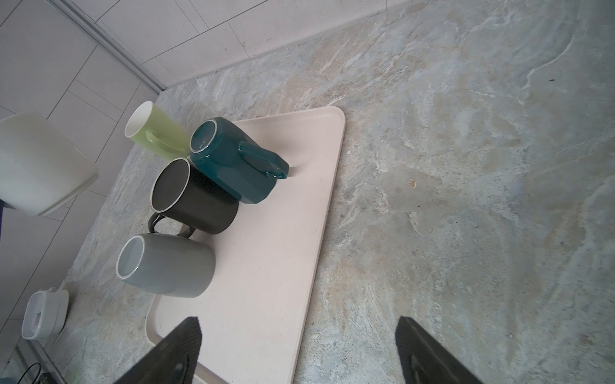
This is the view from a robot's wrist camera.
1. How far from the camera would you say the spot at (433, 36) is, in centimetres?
32.1 cm
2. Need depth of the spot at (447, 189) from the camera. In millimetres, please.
237 mm
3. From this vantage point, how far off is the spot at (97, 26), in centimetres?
61.4 cm
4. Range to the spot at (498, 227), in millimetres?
206 mm
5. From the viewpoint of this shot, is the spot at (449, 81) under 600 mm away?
yes
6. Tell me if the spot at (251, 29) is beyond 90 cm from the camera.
no
